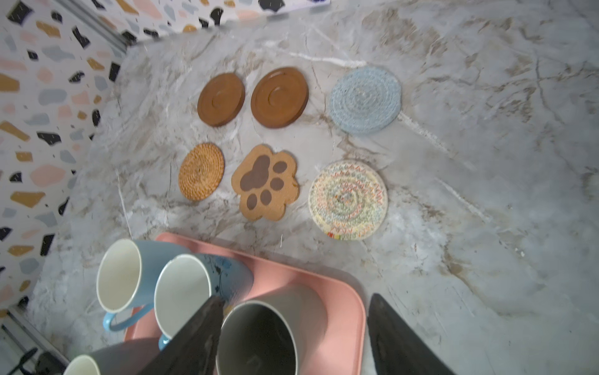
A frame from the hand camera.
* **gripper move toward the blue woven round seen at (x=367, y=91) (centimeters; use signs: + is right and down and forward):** (+11, -6, +28)
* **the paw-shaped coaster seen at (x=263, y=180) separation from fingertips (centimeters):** 26
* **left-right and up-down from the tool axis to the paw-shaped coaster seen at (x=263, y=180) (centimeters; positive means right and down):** (-5, +6)
